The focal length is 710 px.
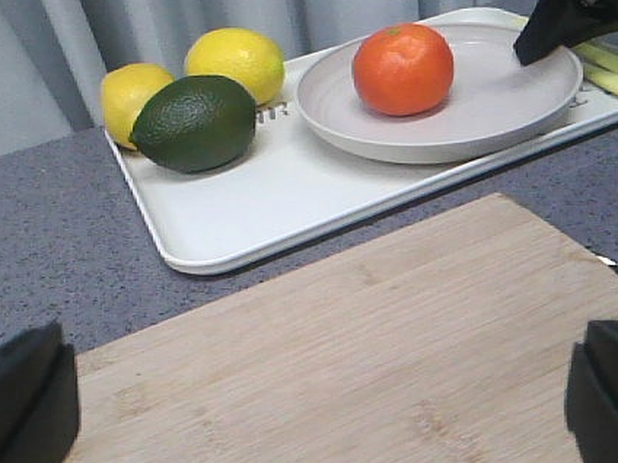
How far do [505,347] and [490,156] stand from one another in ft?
0.565

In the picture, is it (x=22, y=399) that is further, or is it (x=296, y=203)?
(x=296, y=203)

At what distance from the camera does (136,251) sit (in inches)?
17.20

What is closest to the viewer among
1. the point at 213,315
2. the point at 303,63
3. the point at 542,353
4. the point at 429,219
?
the point at 542,353

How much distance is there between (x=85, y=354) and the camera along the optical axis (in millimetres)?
338

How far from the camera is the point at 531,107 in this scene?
1.633ft

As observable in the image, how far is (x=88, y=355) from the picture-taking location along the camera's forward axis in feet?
1.105

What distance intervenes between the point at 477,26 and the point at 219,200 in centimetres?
28.5

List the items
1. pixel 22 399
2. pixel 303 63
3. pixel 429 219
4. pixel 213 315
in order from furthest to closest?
pixel 303 63, pixel 429 219, pixel 213 315, pixel 22 399

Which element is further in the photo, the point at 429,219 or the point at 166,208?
the point at 166,208

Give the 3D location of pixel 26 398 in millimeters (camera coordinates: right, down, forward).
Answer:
(-33, 19, 86)

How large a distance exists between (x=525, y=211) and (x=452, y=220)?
38mm

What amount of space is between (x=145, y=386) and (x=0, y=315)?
0.137 meters

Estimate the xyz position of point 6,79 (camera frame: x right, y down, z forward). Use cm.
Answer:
(-24.1, -12.2, 57.4)

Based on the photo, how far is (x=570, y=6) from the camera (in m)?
0.472

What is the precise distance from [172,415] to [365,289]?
4.19 inches

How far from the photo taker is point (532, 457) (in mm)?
252

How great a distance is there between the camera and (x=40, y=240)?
0.466 meters

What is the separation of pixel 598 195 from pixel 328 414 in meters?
0.217

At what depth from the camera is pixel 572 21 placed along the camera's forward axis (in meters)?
0.478

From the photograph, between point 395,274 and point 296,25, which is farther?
point 296,25

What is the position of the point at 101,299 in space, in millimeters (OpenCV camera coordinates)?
(-115, 37, 401)

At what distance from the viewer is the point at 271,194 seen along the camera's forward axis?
46.2 cm
